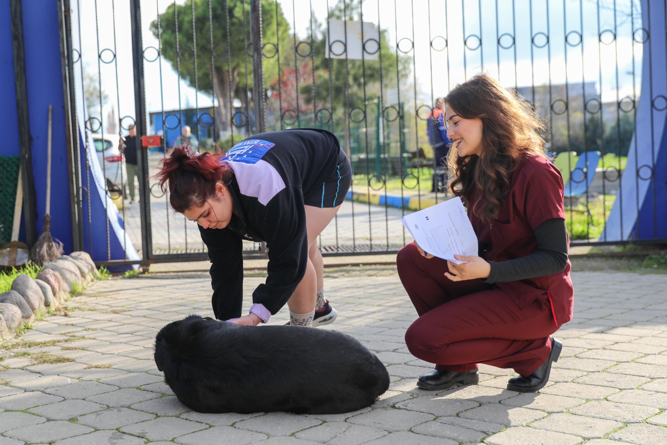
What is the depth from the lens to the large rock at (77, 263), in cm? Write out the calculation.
Opposite edges: (63, 255), (88, 275)
Actual size parallel to the image plane ~ 29.0 cm
Apparent size = sqrt((88 - 63)**2 + (275 - 255)**2) = 32 px
Focal length ~ 620 px
Distance from the camera = focal length * actual size / apparent size = 620 * 29.0 / 32 = 561.9 cm
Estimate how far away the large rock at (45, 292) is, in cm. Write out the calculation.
Opposite edges: (39, 279), (50, 306)
Actual size parallel to the image plane ~ 20.4 cm
Apparent size = sqrt((50 - 39)**2 + (306 - 279)**2) = 29 px
Distance from the camera = focal length * actual size / apparent size = 620 * 20.4 / 29 = 436.1 cm
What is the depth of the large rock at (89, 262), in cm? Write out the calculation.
Opposite edges: (71, 252), (98, 275)
Actual size parallel to the image plane ~ 33.0 cm
Apparent size = sqrt((98 - 71)**2 + (275 - 252)**2) = 35 px
Distance from the camera = focal length * actual size / apparent size = 620 * 33.0 / 35 = 584.6 cm
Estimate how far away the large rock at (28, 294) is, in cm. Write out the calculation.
Opposite edges: (15, 277), (44, 306)
Actual size parallel to the image plane ~ 27.2 cm
Apparent size = sqrt((44 - 15)**2 + (306 - 277)**2) = 41 px
Distance from the camera = focal length * actual size / apparent size = 620 * 27.2 / 41 = 411.3 cm
